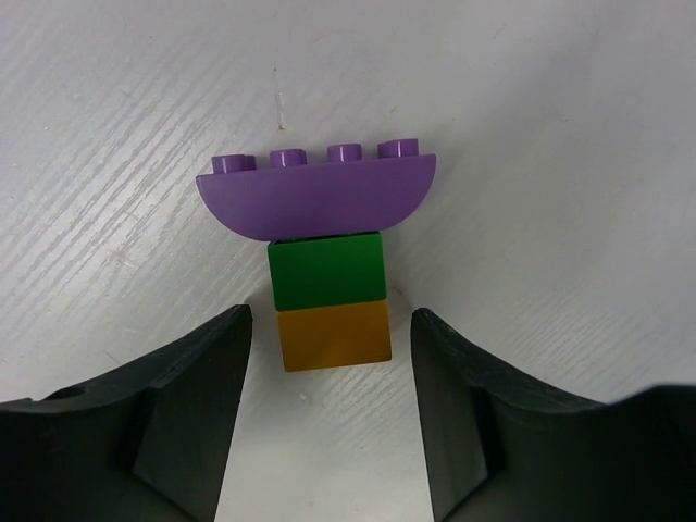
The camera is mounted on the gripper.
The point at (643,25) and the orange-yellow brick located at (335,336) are 135 millimetres apart.
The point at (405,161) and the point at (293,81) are 48 millimetres apart.
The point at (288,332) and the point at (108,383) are 50 millimetres apart.
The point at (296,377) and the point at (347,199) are 75 millimetres apart.
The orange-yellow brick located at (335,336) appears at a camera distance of 121 millimetres.
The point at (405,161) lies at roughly 108 millimetres from the camera.
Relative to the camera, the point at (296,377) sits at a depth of 154 millimetres.
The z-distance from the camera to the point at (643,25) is 131 millimetres.
